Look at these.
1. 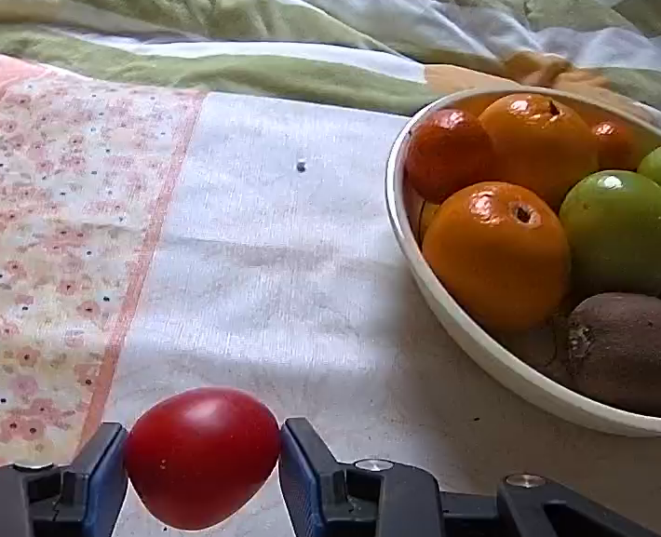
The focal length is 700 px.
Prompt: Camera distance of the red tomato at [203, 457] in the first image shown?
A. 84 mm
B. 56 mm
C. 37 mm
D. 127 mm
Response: D.

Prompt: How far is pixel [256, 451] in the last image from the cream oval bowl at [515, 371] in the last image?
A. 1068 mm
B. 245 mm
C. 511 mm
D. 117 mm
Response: D.

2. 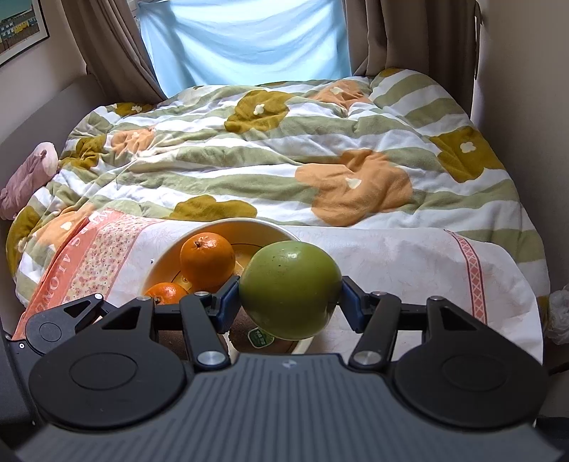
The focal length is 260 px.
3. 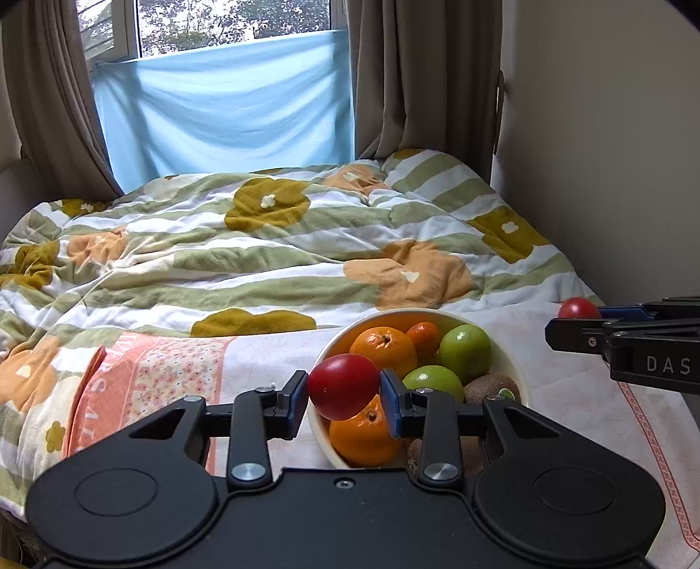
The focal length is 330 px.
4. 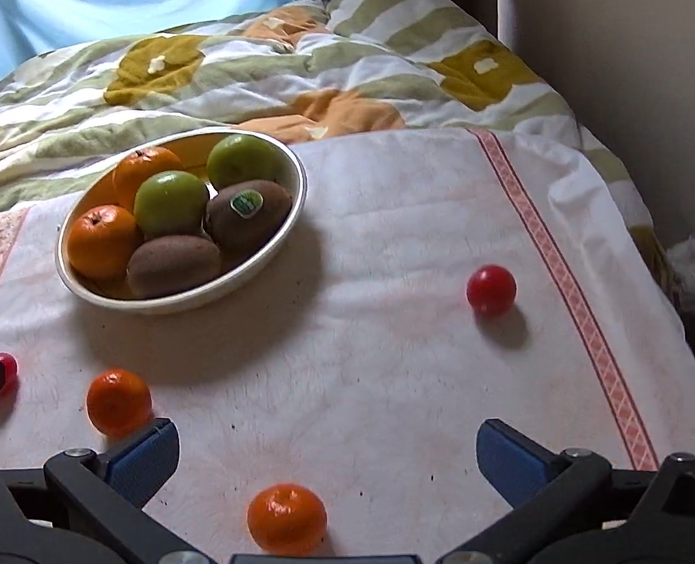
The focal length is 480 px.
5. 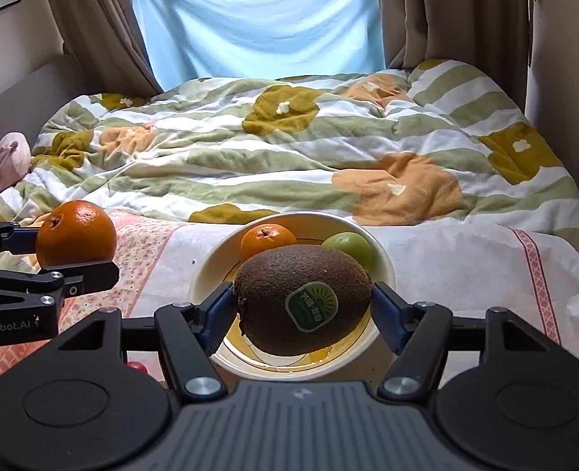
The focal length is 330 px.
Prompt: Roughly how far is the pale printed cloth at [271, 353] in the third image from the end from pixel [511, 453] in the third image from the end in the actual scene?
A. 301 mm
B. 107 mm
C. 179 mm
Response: A.

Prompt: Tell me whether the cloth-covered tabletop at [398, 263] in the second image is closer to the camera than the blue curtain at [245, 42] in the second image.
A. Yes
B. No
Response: A.

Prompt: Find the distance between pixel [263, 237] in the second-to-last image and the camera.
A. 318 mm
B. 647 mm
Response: A.

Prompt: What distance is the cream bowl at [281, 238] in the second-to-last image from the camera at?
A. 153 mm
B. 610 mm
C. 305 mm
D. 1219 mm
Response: C.

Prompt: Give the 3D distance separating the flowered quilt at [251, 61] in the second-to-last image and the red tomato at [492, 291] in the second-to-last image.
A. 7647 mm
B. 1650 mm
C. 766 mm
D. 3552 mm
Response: C.

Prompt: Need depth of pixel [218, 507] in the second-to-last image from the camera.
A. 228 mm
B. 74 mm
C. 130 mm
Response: A.

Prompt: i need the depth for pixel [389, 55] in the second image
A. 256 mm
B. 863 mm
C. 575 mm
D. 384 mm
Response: B.

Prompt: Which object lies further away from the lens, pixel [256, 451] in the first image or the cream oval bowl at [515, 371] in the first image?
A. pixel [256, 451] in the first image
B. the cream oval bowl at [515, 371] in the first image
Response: B.

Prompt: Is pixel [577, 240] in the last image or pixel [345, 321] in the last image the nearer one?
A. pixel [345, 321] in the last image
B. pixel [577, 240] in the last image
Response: A.

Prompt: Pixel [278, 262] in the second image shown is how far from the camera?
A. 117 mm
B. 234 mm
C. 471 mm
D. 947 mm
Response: A.

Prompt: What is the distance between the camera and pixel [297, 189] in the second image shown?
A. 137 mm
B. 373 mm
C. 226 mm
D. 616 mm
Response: D.

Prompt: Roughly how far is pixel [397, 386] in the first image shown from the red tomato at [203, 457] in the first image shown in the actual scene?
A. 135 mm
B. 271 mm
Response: A.

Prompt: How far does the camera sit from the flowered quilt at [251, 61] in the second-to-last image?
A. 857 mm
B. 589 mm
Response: A.

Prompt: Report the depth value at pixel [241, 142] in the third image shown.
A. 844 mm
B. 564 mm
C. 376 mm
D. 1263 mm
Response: D.

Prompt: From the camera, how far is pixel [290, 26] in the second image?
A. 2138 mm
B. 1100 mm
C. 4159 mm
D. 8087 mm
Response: B.

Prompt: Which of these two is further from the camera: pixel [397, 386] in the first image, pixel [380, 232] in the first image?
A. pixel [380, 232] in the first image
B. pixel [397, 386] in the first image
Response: A.

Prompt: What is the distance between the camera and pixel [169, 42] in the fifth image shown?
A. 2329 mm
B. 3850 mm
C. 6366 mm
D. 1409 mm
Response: D.

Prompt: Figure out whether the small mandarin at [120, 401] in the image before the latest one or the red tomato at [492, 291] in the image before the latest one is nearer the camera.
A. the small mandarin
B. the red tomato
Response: A.

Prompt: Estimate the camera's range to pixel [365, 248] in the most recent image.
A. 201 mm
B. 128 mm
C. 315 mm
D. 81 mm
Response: C.

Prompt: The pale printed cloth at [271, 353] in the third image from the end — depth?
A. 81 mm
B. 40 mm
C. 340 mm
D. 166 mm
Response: C.

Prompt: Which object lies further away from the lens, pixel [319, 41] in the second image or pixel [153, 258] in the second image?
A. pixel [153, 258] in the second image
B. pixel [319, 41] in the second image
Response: B.

